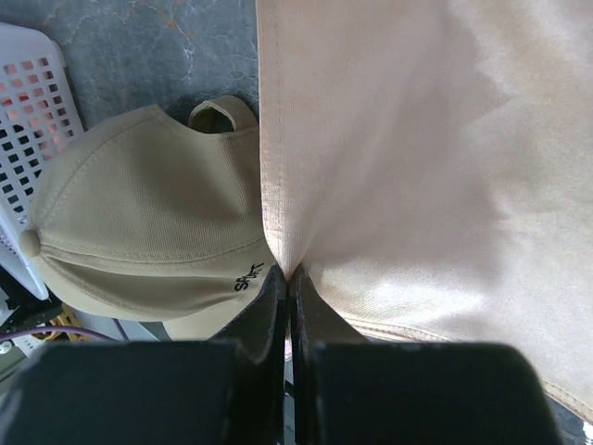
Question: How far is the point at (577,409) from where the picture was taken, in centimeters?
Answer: That's 16.7 cm.

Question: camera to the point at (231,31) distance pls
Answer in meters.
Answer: Close to 0.198 m.

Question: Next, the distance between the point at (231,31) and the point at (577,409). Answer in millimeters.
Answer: Close to 256 mm.

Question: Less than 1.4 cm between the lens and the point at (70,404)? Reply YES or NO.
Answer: NO

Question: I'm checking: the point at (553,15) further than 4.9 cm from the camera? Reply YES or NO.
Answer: YES

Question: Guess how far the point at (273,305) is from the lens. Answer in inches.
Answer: Estimated at 4.0 in.

